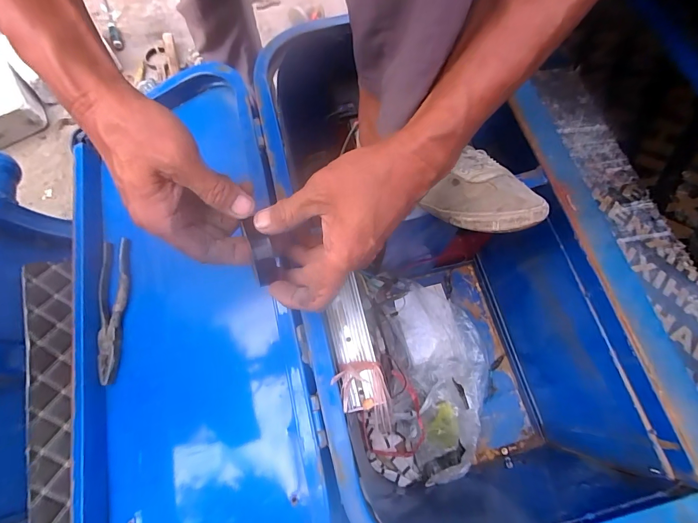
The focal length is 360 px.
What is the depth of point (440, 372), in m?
0.546
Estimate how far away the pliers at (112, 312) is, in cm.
49.4
